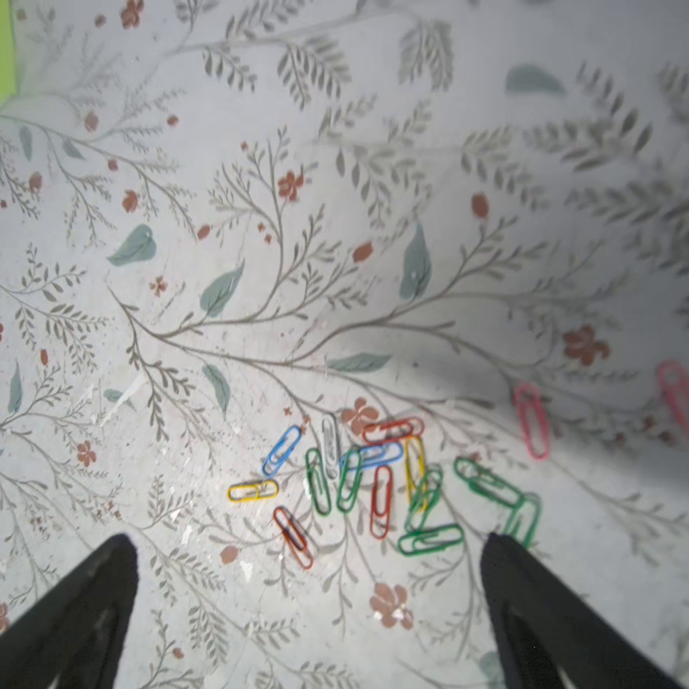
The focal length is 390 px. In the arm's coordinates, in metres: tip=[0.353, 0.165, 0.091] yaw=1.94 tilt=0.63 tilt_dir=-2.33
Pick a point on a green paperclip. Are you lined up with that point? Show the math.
Green paperclip: pixel (318, 486)
Going straight down, the gripper lands at: (370, 479)
Gap right in the picture ≈ -0.024 m
Gap up in the picture ≈ -0.004 m
Picture right, in the arm's axes = (cos(yaw), sin(yaw)) = (cos(1.94), sin(1.94)) = (-0.361, 0.933)
Picture up, in the arm's axes = (-sin(yaw), cos(yaw)) = (-0.933, -0.361)
Move = gap right × picture right + gap up × picture up = -0.024 × (-0.361, 0.933) + (-0.004) × (-0.933, -0.361) = (0.012, -0.021) m
Target = tip + move = (0.353, 0.165) + (0.012, -0.021) = (0.365, 0.144) m
Distance to move = √(0.012² + (-0.021)²) = 0.024 m
Lined up (within 0.02 m)? 0.024 ≥ 0.02, so no
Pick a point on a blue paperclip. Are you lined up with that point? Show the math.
Blue paperclip: pixel (280, 455)
Going straight down, the gripper lands at: (370, 479)
Gap right in the picture ≈ -0.043 m
Gap up in the picture ≈ 0.008 m
Picture right, in the arm's axes = (cos(yaw), sin(yaw)) = (cos(1.94), sin(1.94)) = (-0.361, 0.933)
Picture up, in the arm's axes = (-sin(yaw), cos(yaw)) = (-0.933, -0.361)
Move = gap right × picture right + gap up × picture up = -0.043 × (-0.361, 0.933) + 0.008 × (-0.933, -0.361) = (0.008, -0.043) m
Target = tip + move = (0.353, 0.165) + (0.008, -0.043) = (0.361, 0.122) m
Distance to move = √(0.008² + (-0.043)²) = 0.044 m
Lined up (within 0.02 m)? 0.044 ≥ 0.02, so no
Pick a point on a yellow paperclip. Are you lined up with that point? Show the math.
Yellow paperclip: pixel (264, 489)
Going straight down, the gripper lands at: (370, 479)
Gap right in the picture ≈ -0.051 m
Gap up in the picture ≈ -0.008 m
Picture right, in the arm's axes = (cos(yaw), sin(yaw)) = (cos(1.94), sin(1.94)) = (-0.361, 0.933)
Picture up, in the arm's axes = (-sin(yaw), cos(yaw)) = (-0.933, -0.361)
Move = gap right × picture right + gap up × picture up = -0.051 × (-0.361, 0.933) + (-0.008) × (-0.933, -0.361) = (0.026, -0.045) m
Target = tip + move = (0.353, 0.165) + (0.026, -0.045) = (0.379, 0.120) m
Distance to move = √(0.026² + (-0.045)²) = 0.052 m
Lined up (within 0.02 m)? 0.052 ≥ 0.02, so no
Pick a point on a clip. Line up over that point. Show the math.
Clip: pixel (682, 398)
Going straight down, the gripper lands at: (370, 479)
Gap right in the picture ≈ 0.112 m
Gap up in the picture ≈ 0.036 m
Picture right, in the arm's axes = (cos(yaw), sin(yaw)) = (cos(1.94), sin(1.94)) = (-0.361, 0.933)
Picture up, in the arm's axes = (-sin(yaw), cos(yaw)) = (-0.933, -0.361)
Move = gap right × picture right + gap up × picture up = 0.112 × (-0.361, 0.933) + 0.036 × (-0.933, -0.361) = (-0.074, 0.092) m
Target = tip + move = (0.353, 0.165) + (-0.074, 0.092) = (0.279, 0.257) m
Distance to move = √((-0.074)² + 0.092²) = 0.118 m
Lined up before moving (within 0.02 m)? 0.118 ≥ 0.02, so no
